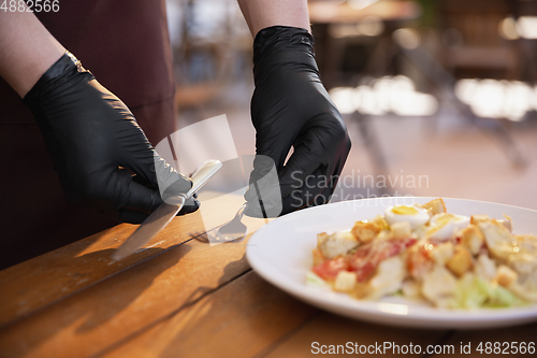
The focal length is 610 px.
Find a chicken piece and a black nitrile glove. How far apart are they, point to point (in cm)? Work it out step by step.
Chicken piece: at (387, 278), depth ≈ 45.3 cm
Black nitrile glove: at (292, 125), depth ≈ 69.8 cm
Gap across the image ≈ 14.8 cm
Depth gap = 69.8 - 45.3 = 24.5 cm
Straight-line distance = √(gap across the image² + depth gap²) = √(14.8² + 24.5²) = 28.6 cm
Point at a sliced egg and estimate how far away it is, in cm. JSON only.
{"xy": [407, 215], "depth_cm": 54.4}
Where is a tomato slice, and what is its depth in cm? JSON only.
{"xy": [376, 256], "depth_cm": 47.6}
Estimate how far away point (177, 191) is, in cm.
60.4
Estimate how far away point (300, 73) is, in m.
0.735
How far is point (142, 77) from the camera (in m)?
0.862
